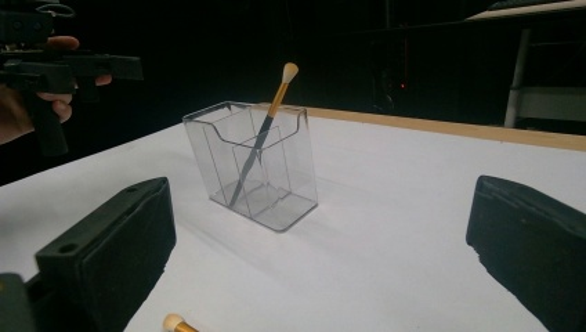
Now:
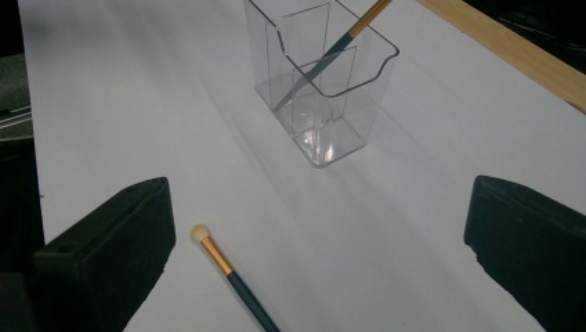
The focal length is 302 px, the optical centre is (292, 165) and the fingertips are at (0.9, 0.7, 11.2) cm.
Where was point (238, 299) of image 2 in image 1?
out of view
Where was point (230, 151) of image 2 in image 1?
[194, 248]
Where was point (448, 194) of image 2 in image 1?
[409, 215]
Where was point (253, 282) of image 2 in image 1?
out of view
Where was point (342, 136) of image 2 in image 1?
[295, 205]
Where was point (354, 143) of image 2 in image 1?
[308, 206]
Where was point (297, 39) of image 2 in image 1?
[233, 132]
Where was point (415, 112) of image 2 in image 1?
[350, 173]
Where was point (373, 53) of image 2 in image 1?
[291, 121]
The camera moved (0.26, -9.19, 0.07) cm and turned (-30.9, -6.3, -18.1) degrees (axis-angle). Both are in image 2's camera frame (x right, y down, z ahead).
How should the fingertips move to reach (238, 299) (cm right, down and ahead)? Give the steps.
Match in image 1: out of view, so can't triangulate
Depth by eye: about 21.1 cm
Right of the camera = (x - centre x) * depth / focal length = (238 - 292) * 21.1 / 302 = -3.8 cm
Down from the camera = (y - centre y) * depth / focal length = (299 - 165) * 21.1 / 302 = 9.4 cm
From the fingertips = (right, down, depth) - fingertips = (-3.8, 9.4, 21.1) - (0.9, 0.7, 11.2) = (-4.7, 8.7, 9.9) cm
Between the fingers? no
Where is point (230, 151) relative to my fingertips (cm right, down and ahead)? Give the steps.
Match in image 1: (194, 248)
Lens distortion: small
Corrected for the turn = (194, 248) rotated by (30.9, 6.3, 18.1) degrees = (233, 54)
Disparity in y = 54 - 151 = -97 px
Pixels from centre = 54 - 165 = -111 px
Depth = (focal length * move down - pixels from centre * move ahead) / disparity = (302 * (-9.19) - (-111) * 0.07) / (-97) = (-2775.38 - (-7.77)) / (-97) = -2767.61 / (-97) = 28.5 cm
Right of the camera = (x - centre x) * depth / focal length = (230 - 292) * 28.5 / 302 = -5.9 cm
Down from the camera = (y - centre y) * depth / focal length = (151 - 165) * 28.5 / 302 = -1.3 cm
From the fingertips = (right, down, depth) - fingertips = (-5.9, -1.3, 28.5) - (0.9, 0.7, 11.2) = (-6.8, -2.0, 17.3) cm
Between the fingers? no
